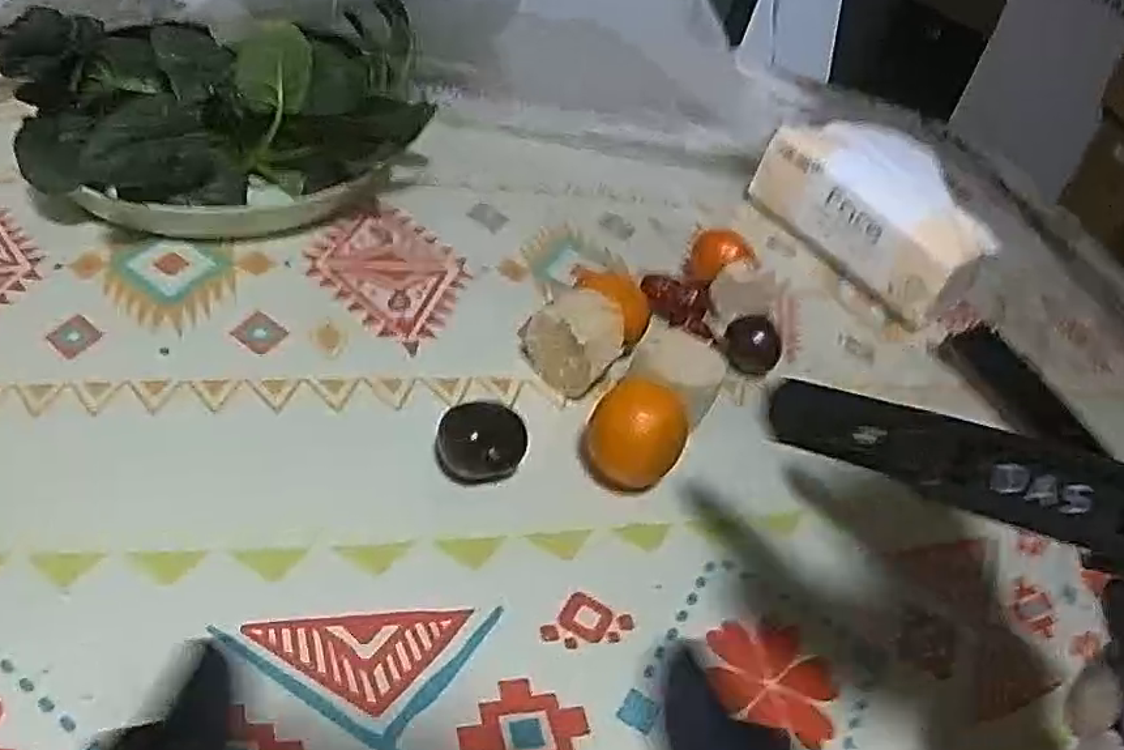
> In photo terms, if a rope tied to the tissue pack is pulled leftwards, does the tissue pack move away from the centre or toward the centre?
toward the centre
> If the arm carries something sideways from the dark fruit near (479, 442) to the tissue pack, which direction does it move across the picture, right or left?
right
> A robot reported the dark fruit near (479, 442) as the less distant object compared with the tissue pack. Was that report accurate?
yes
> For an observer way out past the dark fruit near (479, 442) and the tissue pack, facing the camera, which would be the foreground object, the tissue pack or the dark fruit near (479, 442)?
the tissue pack
